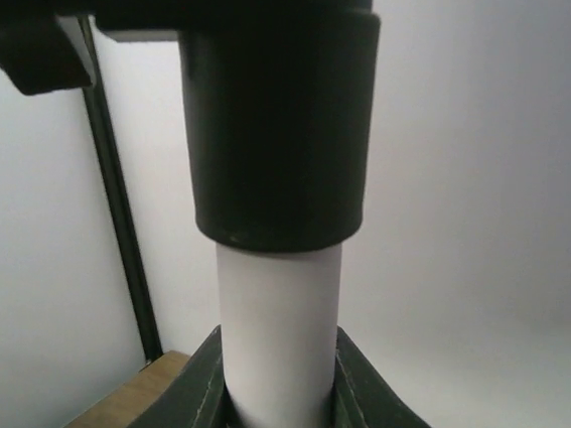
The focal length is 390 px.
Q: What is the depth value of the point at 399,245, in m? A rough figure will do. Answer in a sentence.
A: Relative to the camera, the point at 399,245 sits at a depth of 0.47 m.
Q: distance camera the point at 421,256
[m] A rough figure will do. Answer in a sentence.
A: In this image, the depth of the point at 421,256 is roughly 0.46 m.
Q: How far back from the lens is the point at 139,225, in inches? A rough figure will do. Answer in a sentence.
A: The distance from the camera to the point at 139,225 is 29 in.
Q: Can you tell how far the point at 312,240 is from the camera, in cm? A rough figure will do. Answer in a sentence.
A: In camera coordinates, the point at 312,240 has a depth of 6 cm.
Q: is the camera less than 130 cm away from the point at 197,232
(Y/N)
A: Y
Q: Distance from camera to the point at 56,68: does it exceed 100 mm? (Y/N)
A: N
